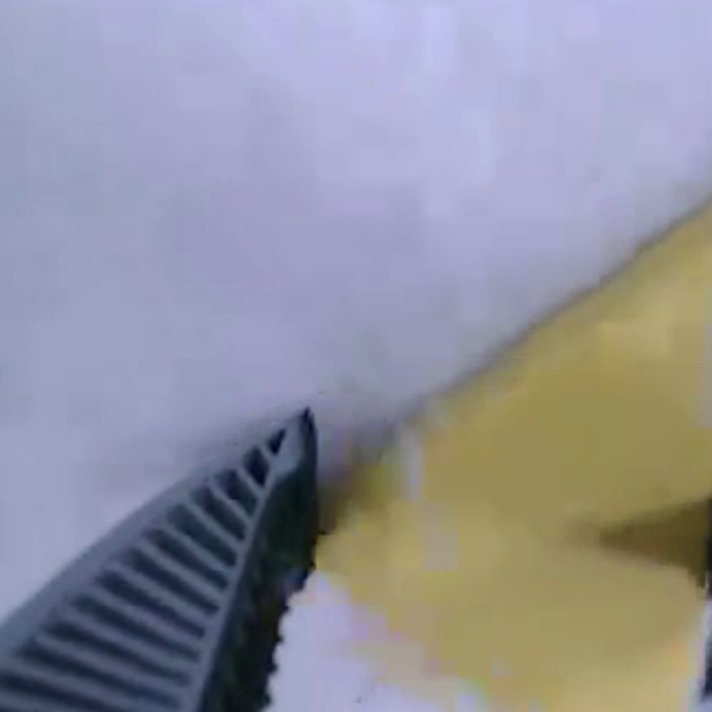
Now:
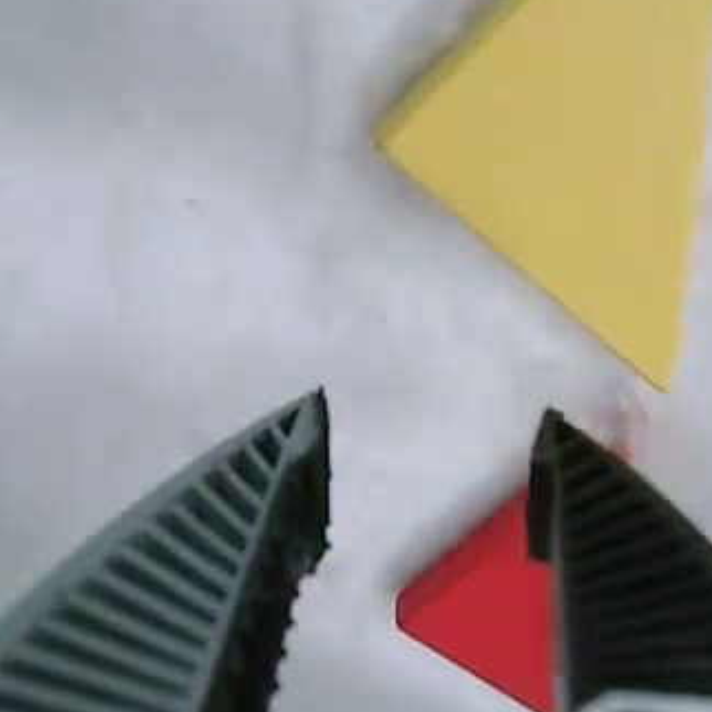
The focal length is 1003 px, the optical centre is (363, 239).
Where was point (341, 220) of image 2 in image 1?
hidden
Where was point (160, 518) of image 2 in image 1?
on the gripper
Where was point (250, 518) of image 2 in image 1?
on the gripper
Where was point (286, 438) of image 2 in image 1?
on the gripper
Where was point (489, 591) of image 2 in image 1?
out of view
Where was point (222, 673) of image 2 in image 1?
on the gripper
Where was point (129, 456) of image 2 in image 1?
out of view
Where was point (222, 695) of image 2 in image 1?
on the gripper
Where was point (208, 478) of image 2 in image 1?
on the gripper
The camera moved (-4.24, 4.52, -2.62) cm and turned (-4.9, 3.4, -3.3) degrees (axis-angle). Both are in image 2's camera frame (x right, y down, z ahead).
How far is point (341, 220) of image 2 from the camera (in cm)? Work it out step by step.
In image 1: hidden, so can't triangulate
Depth: about 15.8 cm
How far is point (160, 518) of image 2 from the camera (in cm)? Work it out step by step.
In image 1: it moves with the camera, so can't triangulate
Depth: about 10.6 cm
